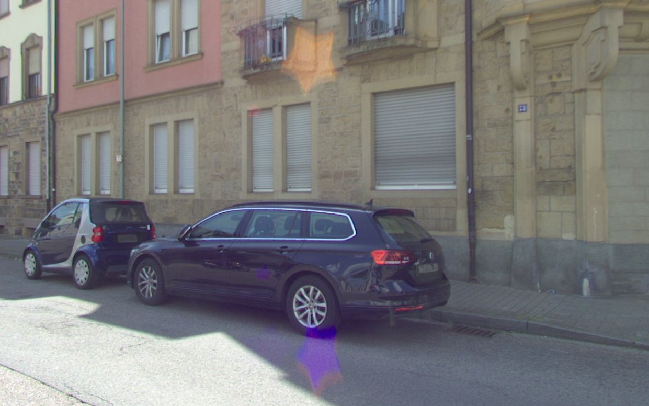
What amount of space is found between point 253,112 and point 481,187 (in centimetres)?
530

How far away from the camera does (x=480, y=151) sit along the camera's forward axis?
9009mm

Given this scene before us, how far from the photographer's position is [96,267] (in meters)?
8.20

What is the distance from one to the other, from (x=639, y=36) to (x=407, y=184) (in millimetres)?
4035

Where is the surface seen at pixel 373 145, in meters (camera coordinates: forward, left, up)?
(10.12, -0.91, 1.06)

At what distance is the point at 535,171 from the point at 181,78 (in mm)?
8573

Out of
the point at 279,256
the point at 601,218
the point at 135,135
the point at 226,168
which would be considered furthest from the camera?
the point at 135,135

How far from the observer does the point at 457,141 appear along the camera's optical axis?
9.43m

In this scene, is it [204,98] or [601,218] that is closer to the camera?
[601,218]

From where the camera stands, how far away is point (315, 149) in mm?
10718

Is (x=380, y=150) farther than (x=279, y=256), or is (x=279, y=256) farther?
(x=380, y=150)

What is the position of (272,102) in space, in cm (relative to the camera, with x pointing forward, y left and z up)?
(1129, 116, 213)

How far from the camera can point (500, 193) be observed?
8872 millimetres

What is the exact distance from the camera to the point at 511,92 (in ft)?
28.7

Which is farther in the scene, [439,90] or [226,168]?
[226,168]

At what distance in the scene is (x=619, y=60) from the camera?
788cm

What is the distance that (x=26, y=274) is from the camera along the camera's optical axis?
30.3ft

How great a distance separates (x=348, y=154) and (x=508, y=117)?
2.93 metres

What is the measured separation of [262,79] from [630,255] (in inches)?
286

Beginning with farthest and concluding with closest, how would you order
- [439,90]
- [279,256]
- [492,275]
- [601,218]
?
[439,90] → [492,275] → [601,218] → [279,256]

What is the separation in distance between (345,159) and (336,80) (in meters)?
1.55

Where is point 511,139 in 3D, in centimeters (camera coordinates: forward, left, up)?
(874, -293, 99)

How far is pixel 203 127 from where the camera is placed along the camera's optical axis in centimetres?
1241
